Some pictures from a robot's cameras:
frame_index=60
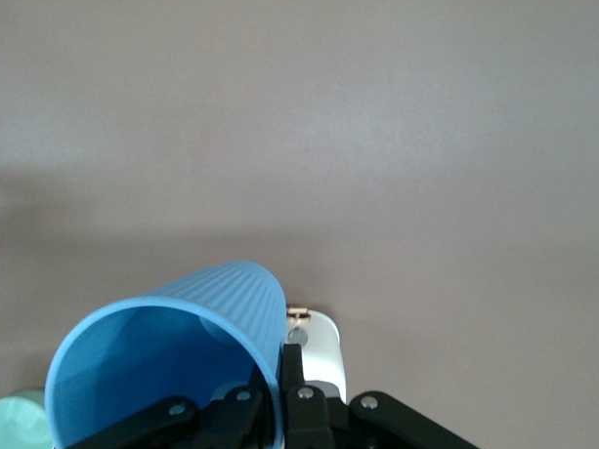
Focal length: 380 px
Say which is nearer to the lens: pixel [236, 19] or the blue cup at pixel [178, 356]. The blue cup at pixel [178, 356].
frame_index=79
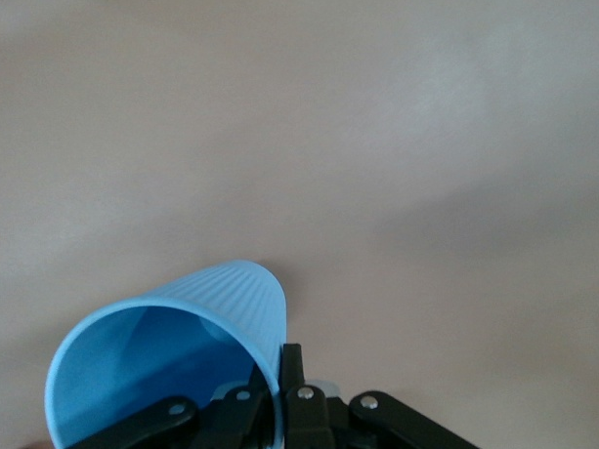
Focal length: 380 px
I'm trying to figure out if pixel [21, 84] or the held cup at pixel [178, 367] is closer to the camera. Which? The held cup at pixel [178, 367].
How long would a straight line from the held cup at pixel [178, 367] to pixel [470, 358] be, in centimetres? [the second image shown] Roughly 37.2 cm.
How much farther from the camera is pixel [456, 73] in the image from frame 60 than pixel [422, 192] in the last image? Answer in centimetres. 9.7 cm.
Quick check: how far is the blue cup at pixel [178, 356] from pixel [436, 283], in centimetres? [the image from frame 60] Roughly 45.7 cm.
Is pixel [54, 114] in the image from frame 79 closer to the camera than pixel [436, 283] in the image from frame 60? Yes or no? Yes.
